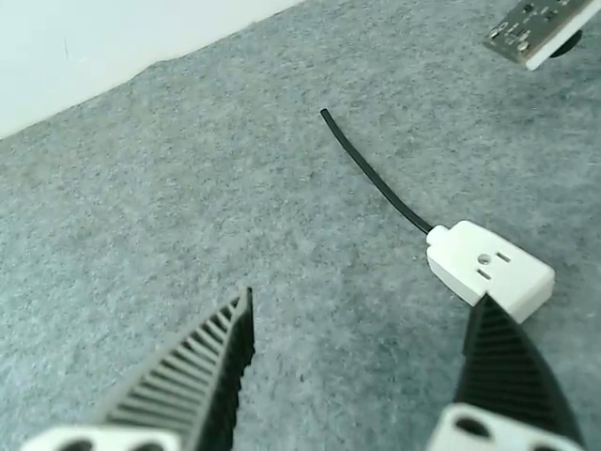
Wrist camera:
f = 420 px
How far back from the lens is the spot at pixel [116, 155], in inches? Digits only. 14.3
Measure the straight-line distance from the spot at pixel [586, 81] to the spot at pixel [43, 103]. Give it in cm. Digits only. 46.9
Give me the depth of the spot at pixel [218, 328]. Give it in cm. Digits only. 10.4
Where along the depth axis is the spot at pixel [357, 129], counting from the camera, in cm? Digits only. 29.4
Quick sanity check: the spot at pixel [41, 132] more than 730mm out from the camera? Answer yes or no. no
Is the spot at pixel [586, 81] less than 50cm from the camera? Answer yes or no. yes
